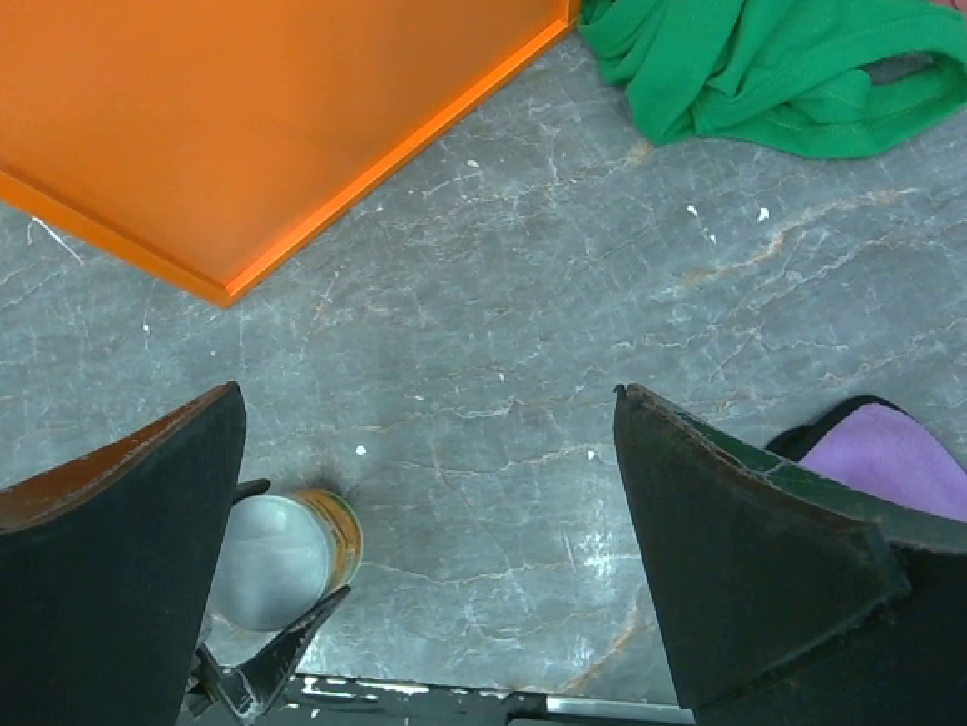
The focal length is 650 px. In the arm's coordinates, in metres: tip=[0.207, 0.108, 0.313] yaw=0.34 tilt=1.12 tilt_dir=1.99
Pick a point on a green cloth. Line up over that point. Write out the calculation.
Green cloth: pixel (739, 35)
Spot straight below the gripper: (502, 455)
Error right in the picture ≈ 0.157 m
Error up in the picture ≈ 0.246 m
Picture right, in the arm's axes = (cos(yaw), sin(yaw)) = (cos(0.34), sin(0.34)) = (0.943, 0.333)
Picture up, in the arm's axes = (-sin(yaw), cos(yaw)) = (-0.333, 0.943)
Move = error right * picture right + error up * picture up = 0.157 * (0.943, 0.333) + 0.246 * (-0.333, 0.943) = (0.066, 0.284) m
Goal = tip + move = (0.207, 0.108) + (0.066, 0.284) = (0.273, 0.392) m
Length of the move = sqrt(0.066^2 + 0.284^2) = 0.292 m
Lined up before moving (within 0.02 m)? 0.292 >= 0.02, so no
